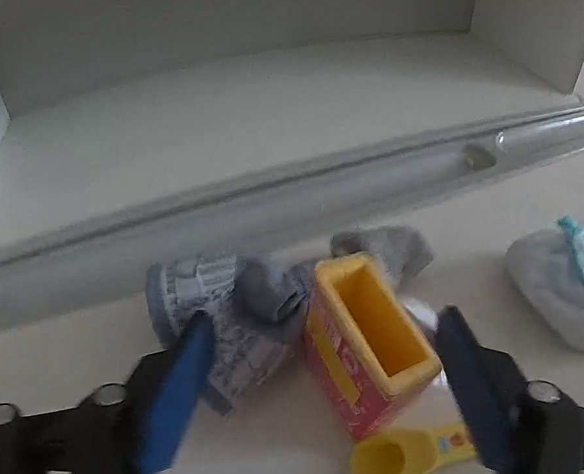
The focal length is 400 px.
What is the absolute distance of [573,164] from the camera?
22.2cm

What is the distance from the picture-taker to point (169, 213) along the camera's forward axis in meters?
0.195

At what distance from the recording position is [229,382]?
0.398ft

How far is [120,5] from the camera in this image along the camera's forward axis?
246mm

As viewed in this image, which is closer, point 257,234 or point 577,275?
point 577,275

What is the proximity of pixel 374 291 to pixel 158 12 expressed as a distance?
0.274 meters

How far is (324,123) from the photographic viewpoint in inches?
9.61

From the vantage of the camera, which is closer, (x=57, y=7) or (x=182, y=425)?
(x=182, y=425)

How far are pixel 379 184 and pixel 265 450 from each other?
0.475ft

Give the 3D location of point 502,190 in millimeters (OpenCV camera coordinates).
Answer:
(119, -25, 204)

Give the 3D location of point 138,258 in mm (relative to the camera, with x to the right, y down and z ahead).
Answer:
(-72, 10, 178)

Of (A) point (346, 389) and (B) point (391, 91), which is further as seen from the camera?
(B) point (391, 91)

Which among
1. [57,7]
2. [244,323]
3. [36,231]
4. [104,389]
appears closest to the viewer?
[104,389]

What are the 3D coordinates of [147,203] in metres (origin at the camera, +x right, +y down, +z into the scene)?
(-0.075, -0.017, 0.198)

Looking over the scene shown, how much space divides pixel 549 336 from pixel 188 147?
21.6cm

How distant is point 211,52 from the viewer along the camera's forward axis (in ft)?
0.996

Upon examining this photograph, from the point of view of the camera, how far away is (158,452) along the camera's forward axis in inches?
2.80

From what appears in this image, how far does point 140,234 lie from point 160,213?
15 mm

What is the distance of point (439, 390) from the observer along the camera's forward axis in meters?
0.134

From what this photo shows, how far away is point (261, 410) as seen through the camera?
0.132 meters

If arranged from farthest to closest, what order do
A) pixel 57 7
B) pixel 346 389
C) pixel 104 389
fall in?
pixel 57 7 → pixel 346 389 → pixel 104 389

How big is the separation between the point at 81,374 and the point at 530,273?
0.187 meters

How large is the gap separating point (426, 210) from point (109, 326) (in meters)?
0.159
